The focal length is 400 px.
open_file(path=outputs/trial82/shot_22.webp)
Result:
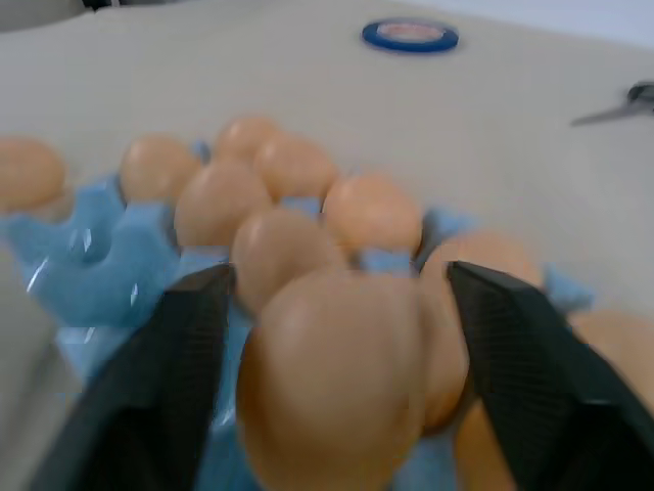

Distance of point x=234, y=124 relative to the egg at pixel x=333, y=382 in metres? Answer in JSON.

{"estimate_m": 0.185}

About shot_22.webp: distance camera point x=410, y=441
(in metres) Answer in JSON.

{"estimate_m": 0.085}

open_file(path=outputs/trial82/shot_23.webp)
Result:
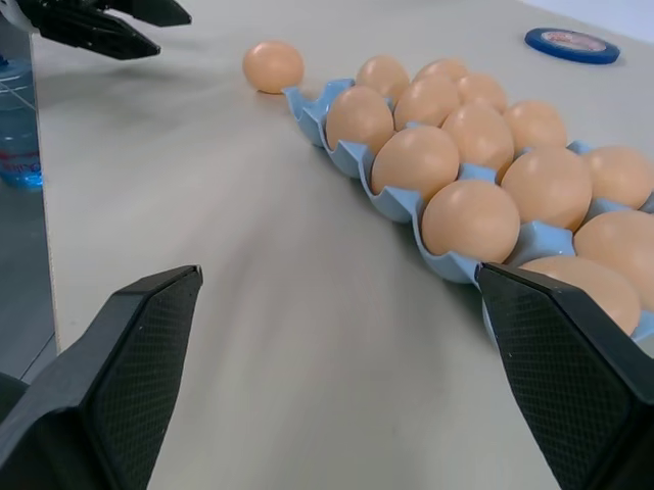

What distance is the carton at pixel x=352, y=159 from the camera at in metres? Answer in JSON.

{"estimate_m": 0.224}

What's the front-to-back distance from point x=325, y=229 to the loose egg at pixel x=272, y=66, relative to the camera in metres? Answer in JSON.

{"estimate_m": 0.103}

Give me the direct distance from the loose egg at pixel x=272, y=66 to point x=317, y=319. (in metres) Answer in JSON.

{"estimate_m": 0.230}

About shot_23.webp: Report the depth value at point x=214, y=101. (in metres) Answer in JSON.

{"estimate_m": 0.315}

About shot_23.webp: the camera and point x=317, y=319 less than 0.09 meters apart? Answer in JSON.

{"estimate": false}

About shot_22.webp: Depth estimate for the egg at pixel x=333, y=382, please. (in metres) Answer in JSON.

{"estimate_m": 0.077}

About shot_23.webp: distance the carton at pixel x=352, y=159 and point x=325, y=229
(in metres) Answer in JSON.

{"estimate_m": 0.044}

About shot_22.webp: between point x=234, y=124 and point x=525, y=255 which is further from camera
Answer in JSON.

{"estimate": "point x=234, y=124"}

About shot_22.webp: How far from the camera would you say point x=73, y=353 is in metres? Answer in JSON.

{"estimate_m": 0.118}

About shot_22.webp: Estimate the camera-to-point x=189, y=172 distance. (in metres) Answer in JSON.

{"estimate_m": 0.200}

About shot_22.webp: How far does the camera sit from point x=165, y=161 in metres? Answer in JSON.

{"estimate_m": 0.198}

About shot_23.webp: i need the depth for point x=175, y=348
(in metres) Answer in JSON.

{"estimate_m": 0.084}

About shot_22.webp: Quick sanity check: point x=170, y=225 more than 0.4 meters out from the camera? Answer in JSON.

{"estimate": false}

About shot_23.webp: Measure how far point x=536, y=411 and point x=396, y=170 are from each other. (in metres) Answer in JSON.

{"estimate_m": 0.142}

